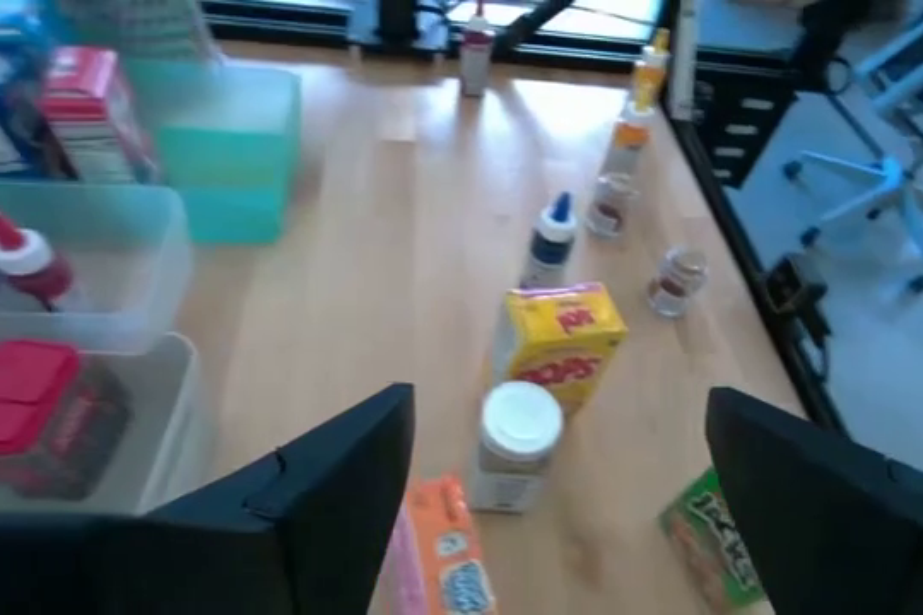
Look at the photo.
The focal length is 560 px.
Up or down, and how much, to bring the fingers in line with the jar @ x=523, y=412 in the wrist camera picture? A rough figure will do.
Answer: 103 mm down in the tool frame.
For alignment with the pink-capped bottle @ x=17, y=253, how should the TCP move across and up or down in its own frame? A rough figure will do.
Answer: The alignment correction needed for the pink-capped bottle @ x=17, y=253 in the gripper's own frame is 312 mm left and 25 mm down.
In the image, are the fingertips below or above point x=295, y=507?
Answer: The fingertips appear above point x=295, y=507 in the image.
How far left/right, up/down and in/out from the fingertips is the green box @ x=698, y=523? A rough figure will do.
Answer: You'd move 110 mm right, 188 mm down and 185 mm forward.
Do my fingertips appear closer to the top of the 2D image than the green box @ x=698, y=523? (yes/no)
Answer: Yes.
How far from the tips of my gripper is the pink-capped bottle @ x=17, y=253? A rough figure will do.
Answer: I'd put it at 389 mm.
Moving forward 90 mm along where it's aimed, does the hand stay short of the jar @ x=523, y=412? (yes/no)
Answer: yes
